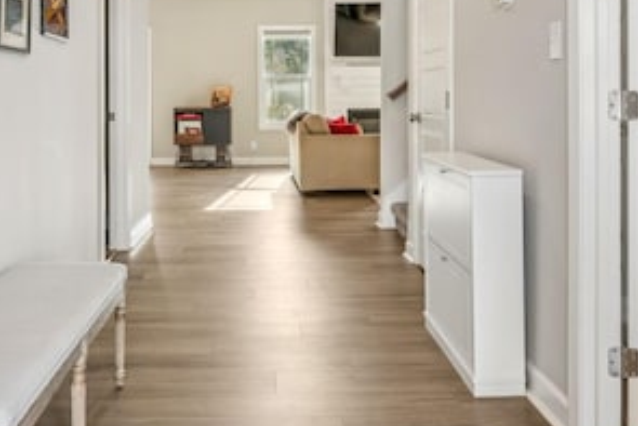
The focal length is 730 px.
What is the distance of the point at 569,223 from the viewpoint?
2259 millimetres

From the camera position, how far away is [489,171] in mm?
2587

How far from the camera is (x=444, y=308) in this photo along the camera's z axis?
307cm

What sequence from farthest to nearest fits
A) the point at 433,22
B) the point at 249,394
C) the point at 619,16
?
the point at 433,22 → the point at 249,394 → the point at 619,16

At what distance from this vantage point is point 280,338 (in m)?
3.25

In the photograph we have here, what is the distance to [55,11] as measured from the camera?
3.01 m

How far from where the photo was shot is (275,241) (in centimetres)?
538

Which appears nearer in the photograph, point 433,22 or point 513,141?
point 513,141

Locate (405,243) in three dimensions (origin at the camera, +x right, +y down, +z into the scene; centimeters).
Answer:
(59, 19, 516)

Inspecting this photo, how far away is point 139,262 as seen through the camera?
4.66 metres

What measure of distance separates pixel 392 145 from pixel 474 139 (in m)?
2.46

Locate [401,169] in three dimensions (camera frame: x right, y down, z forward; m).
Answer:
(0.64, -0.36, 5.78)

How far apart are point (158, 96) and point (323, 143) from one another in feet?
13.3

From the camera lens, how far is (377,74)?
35.1 feet

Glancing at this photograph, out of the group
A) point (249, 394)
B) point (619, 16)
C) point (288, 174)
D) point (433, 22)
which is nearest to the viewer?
point (619, 16)

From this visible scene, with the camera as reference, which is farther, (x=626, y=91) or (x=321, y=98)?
(x=321, y=98)

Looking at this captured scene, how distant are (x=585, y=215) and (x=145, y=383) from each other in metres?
1.63

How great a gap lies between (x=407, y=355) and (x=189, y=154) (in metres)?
8.01

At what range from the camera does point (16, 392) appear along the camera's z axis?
1504 mm

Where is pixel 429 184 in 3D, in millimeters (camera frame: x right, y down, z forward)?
(502, -138, 3376)

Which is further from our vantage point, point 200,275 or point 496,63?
point 200,275

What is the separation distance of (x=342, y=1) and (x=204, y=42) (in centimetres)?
214

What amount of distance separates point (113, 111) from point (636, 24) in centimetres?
352
